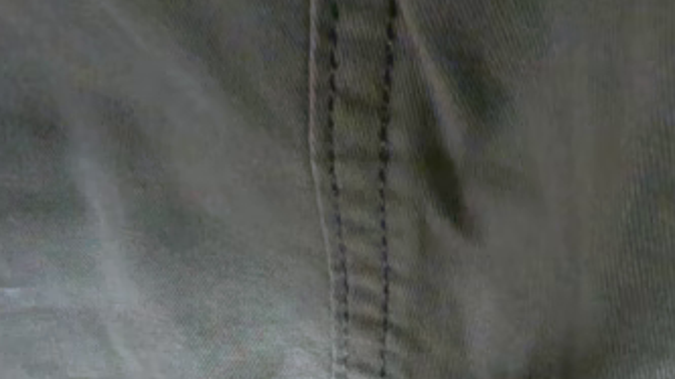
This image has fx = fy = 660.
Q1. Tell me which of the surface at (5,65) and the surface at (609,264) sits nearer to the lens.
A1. surface at (609,264)

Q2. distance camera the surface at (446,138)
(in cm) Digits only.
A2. 9.1

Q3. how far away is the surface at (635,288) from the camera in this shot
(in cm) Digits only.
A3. 8.5

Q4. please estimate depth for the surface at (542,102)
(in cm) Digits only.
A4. 8.5

